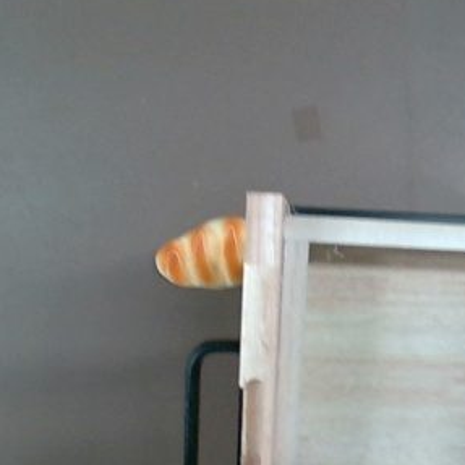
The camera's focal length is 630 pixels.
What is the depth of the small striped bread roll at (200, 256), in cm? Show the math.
Physical span ≈ 5.6 cm
Edge pixels: (200, 226), (200, 287)
Apparent span = 287 − 226 = 61 px
Distance from the camera = focal length × physical span ÷ apparent span = 630 × 5.6 ÷ 61 = 57.8 cm
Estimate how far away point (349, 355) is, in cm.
39.5
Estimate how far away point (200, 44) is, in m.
0.57
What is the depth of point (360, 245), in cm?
34.6
